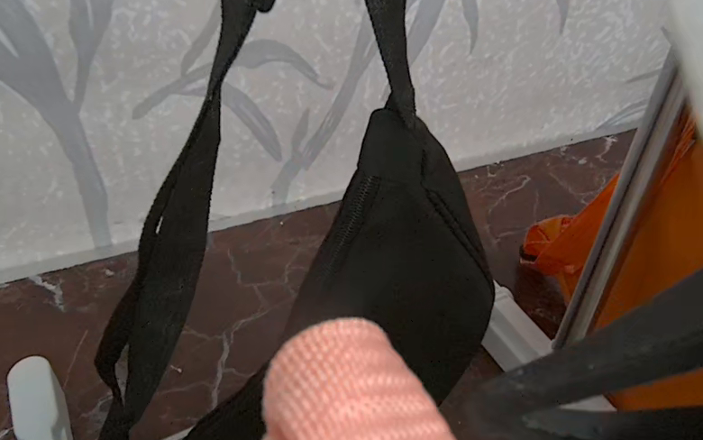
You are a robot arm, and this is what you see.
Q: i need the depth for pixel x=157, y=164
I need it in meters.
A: Approximately 0.626 meters.
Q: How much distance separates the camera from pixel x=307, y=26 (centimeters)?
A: Approximately 61.3 centimeters.
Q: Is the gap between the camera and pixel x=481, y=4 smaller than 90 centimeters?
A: Yes.
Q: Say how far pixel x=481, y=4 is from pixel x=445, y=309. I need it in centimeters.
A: Approximately 44.2 centimeters.
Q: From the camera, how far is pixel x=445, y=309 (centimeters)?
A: Approximately 35.1 centimeters.
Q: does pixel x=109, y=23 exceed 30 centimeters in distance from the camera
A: Yes.
